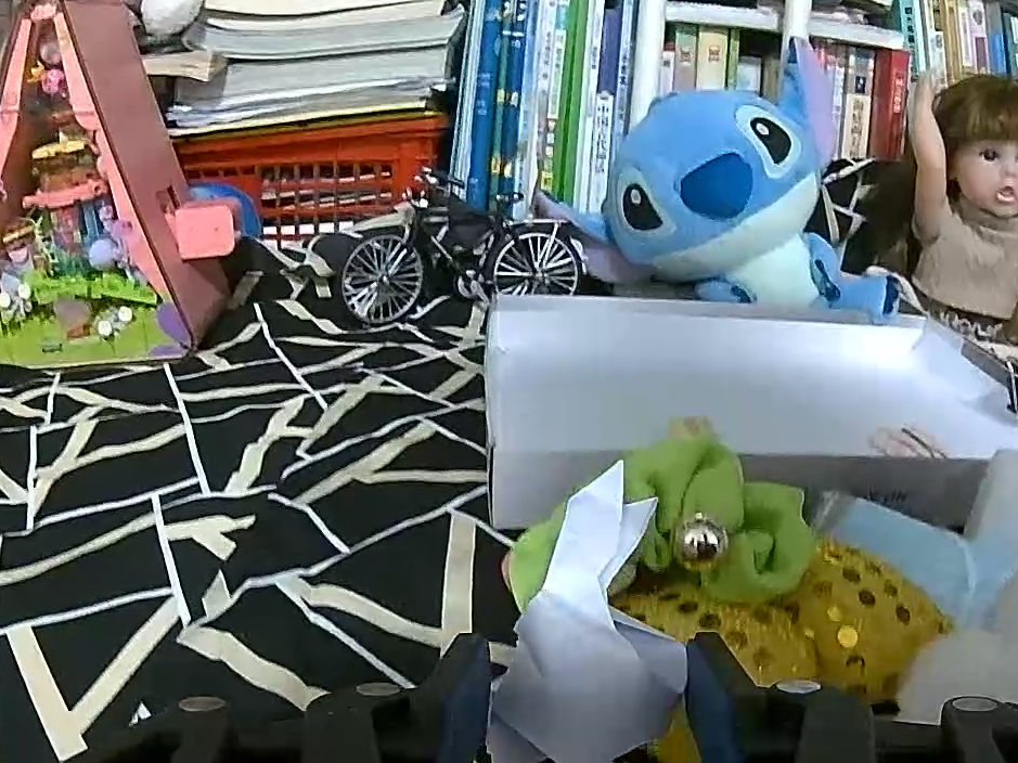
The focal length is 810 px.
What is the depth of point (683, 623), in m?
0.206
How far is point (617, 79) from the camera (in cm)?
56.9
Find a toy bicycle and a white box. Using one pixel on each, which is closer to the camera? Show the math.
Toy bicycle: pixel (449, 246), depth ≈ 55.2 cm
White box: pixel (582, 378), depth ≈ 44.9 cm
Depths: 44.9 < 55.2
Closer: white box
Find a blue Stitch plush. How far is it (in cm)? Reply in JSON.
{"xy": [714, 178], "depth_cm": 47.3}
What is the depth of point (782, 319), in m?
0.504
